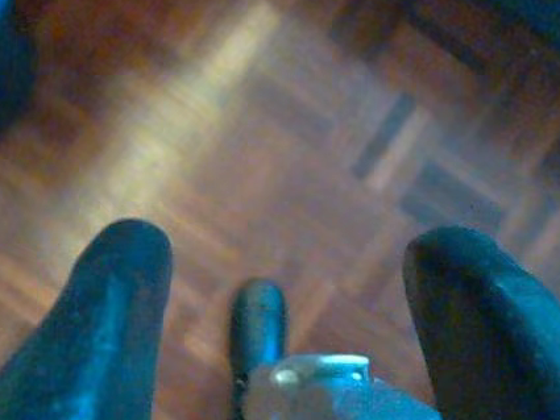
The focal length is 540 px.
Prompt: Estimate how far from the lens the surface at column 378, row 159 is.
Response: About 0.692 meters.

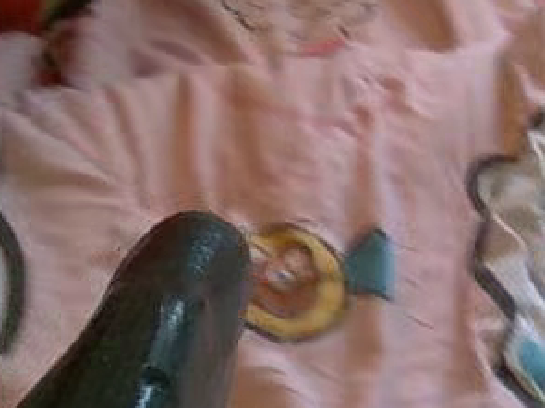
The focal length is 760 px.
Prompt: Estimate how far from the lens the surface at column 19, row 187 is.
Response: About 0.402 meters.

